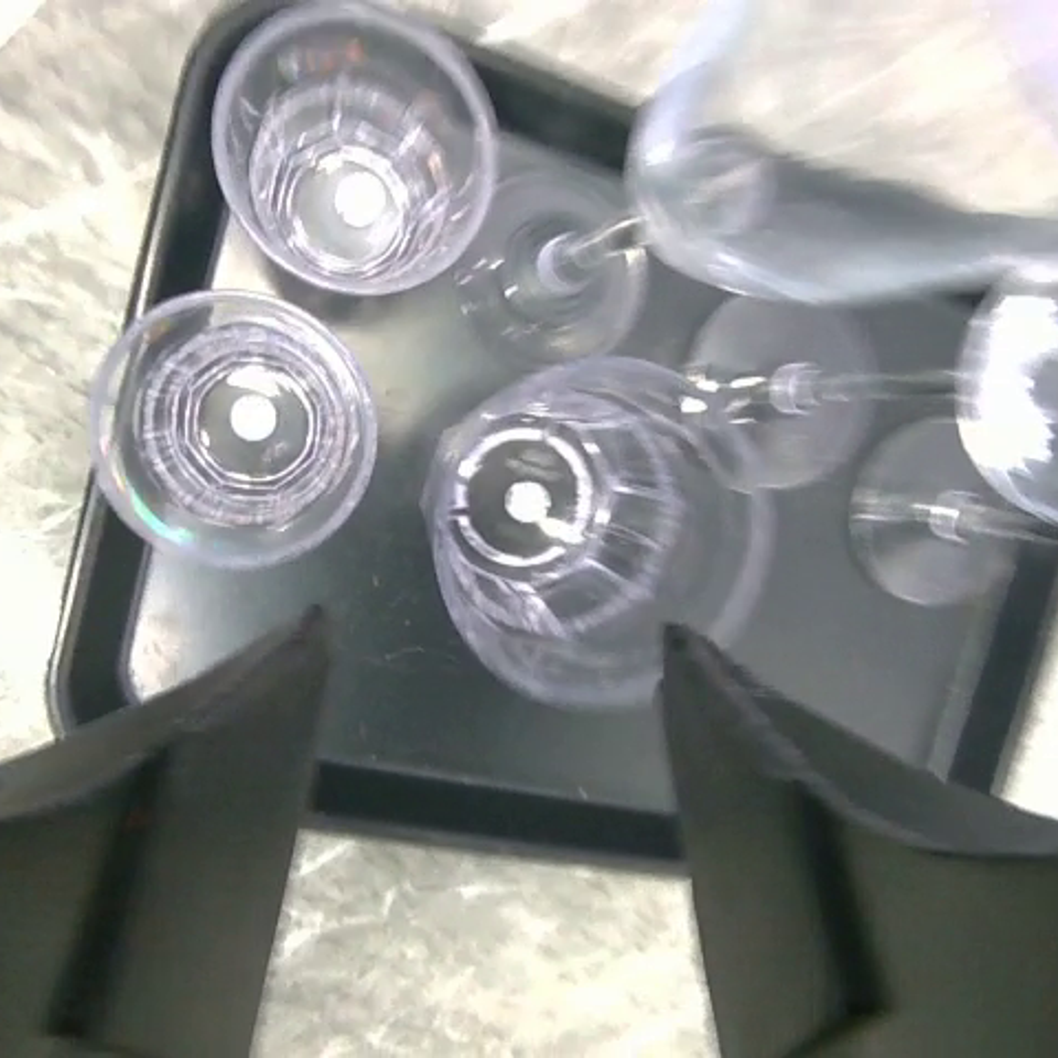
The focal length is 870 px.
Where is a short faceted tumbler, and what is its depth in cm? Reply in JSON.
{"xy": [230, 406], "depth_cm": 26.1}
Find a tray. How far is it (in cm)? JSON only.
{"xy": [435, 754], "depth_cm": 29.7}
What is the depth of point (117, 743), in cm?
8.8
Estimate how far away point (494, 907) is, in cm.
31.3
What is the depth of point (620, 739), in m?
0.314
